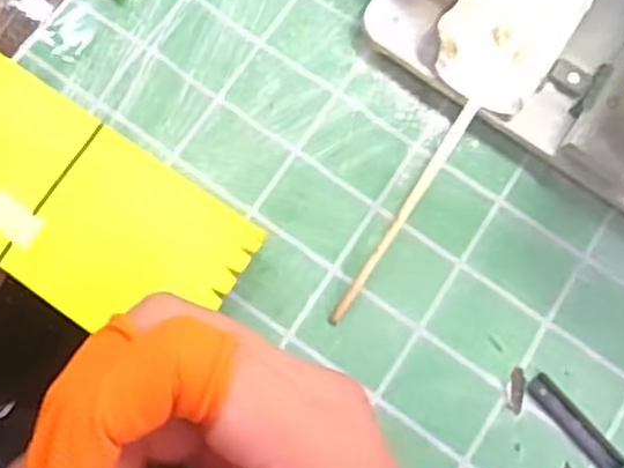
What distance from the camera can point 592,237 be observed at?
40.1cm

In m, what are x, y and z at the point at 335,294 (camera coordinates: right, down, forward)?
(0.009, 0.028, 0.370)

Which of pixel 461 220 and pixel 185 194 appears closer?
pixel 185 194

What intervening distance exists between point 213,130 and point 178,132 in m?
0.018

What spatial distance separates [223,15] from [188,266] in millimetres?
138

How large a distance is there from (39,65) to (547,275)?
27.3cm

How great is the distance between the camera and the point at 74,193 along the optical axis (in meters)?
0.331

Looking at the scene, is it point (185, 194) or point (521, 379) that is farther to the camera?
point (521, 379)

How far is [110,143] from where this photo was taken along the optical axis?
33.6 cm

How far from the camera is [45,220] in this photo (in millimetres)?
325

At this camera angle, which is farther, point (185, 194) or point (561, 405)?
point (561, 405)

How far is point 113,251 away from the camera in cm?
33.4

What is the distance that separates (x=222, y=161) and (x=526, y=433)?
0.618 ft

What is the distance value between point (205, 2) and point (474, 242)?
0.182m

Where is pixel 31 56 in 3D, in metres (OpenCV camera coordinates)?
(-0.144, -0.091, 0.360)

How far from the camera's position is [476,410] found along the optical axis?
0.374 meters

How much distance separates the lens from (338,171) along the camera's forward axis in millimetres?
380

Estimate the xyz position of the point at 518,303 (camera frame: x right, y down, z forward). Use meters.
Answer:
(0.095, 0.031, 0.388)

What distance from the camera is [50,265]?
324mm

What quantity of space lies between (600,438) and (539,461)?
0.100ft

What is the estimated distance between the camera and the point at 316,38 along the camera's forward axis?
0.392 meters
